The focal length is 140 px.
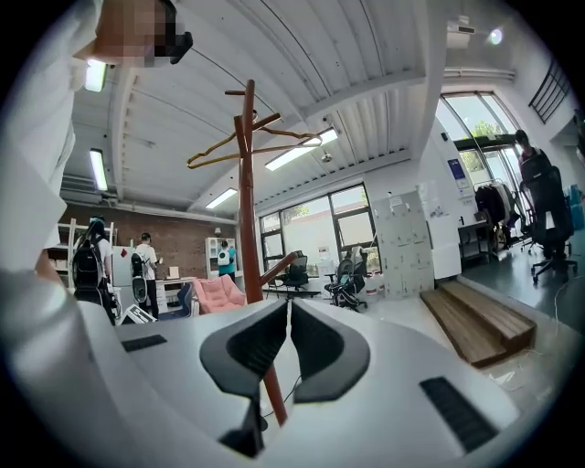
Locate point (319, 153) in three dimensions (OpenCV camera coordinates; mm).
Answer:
(573, -1578, 2519)

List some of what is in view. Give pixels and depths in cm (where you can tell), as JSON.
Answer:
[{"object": "hanger", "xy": [256, 146]}, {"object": "stand", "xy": [249, 229], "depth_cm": 28.1}]

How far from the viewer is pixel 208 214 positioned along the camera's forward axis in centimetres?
441.8

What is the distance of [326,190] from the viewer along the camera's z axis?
11.699 feet

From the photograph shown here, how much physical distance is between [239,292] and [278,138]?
2.48 meters

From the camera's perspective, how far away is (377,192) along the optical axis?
283.6 cm

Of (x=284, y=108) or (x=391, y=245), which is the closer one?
(x=284, y=108)

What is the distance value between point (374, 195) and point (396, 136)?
1355mm

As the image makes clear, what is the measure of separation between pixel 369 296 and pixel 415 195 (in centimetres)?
207.1

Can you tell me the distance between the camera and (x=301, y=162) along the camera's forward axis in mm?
2769

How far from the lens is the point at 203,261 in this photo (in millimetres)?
4006

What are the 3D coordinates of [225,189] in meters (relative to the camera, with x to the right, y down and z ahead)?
(-1.748, -1.124, 3.400)

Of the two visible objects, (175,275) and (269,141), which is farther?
(175,275)

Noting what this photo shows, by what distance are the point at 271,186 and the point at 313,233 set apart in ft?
5.82

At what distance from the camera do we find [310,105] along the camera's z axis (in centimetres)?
147.8

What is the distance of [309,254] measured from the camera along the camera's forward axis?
3.94 m

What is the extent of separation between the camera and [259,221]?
5007mm

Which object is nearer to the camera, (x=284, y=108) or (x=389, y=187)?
(x=284, y=108)
